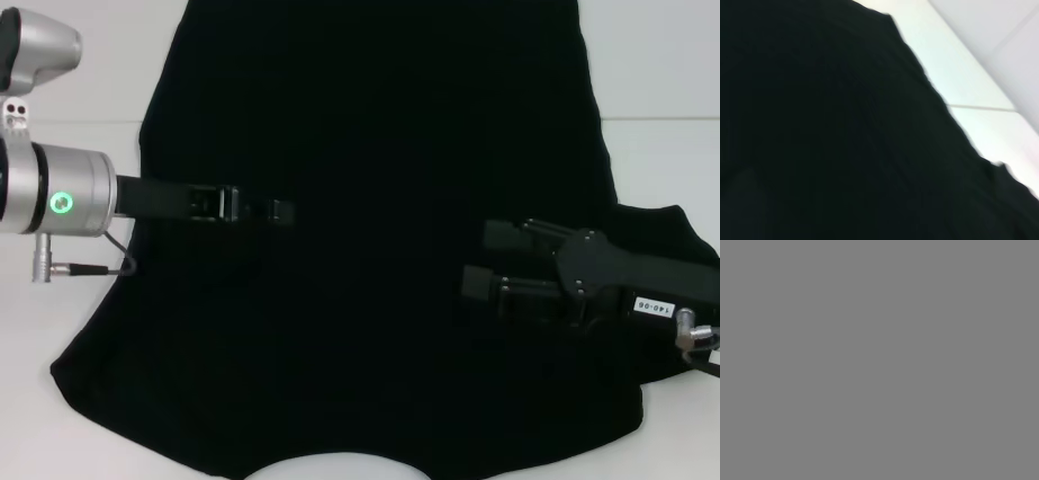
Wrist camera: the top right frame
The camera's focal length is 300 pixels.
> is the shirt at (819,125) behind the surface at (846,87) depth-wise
Nope.
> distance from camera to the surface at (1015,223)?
The depth is 44.3 cm.
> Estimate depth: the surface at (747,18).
The camera is 39.9 cm from the surface at (747,18).
